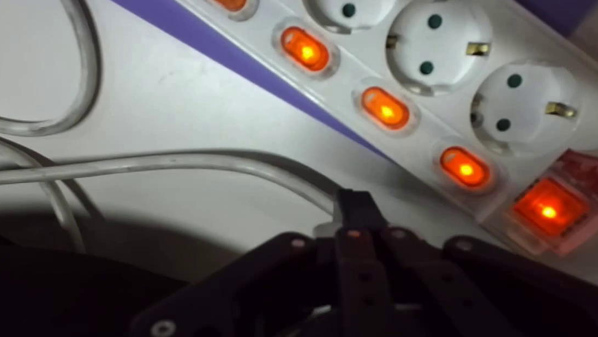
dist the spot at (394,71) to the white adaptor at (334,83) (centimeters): 2.5
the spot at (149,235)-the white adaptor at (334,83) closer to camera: white adaptor at (334,83)
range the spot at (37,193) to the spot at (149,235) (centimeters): 8.2
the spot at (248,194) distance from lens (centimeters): 23.9
